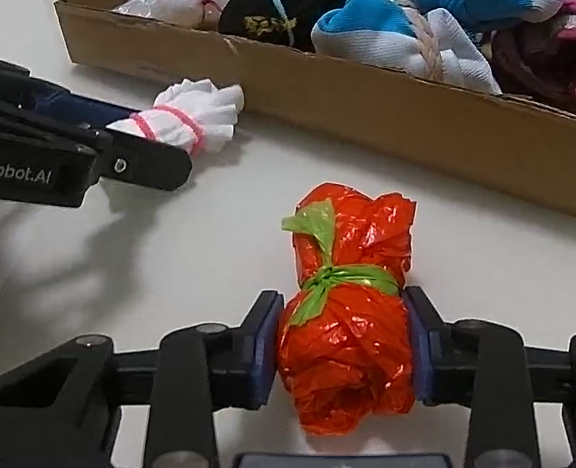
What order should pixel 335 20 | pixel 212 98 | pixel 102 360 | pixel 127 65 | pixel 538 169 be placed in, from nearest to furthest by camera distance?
pixel 102 360, pixel 538 169, pixel 335 20, pixel 212 98, pixel 127 65

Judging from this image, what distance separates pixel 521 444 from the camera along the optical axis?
61 millimetres

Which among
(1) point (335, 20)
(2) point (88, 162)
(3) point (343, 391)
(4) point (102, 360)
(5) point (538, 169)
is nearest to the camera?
(4) point (102, 360)

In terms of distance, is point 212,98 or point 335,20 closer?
point 335,20

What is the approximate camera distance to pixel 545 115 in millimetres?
164

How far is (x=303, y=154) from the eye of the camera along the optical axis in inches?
9.31

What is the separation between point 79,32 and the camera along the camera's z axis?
0.941 feet

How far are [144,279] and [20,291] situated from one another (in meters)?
0.052

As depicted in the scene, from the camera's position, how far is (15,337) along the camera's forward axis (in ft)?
0.586

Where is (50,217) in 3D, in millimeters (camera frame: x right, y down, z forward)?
(-104, -5, 224)

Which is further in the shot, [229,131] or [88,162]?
[229,131]

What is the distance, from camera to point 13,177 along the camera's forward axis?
0.457 ft

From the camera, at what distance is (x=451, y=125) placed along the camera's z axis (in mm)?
189

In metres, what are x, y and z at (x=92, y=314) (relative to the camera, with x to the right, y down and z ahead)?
(-0.069, 0.029, 0.184)

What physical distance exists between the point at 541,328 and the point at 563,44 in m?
0.141

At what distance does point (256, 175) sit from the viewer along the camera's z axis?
0.230m

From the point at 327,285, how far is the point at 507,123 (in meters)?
0.092

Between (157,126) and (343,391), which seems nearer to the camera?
(343,391)

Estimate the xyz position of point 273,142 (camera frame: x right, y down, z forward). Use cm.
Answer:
(-0.7, -4.1, 24.6)

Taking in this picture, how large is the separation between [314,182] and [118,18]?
0.443ft

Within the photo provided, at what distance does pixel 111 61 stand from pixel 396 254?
0.217 metres

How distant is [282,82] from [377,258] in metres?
0.105

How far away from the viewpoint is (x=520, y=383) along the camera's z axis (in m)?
0.078
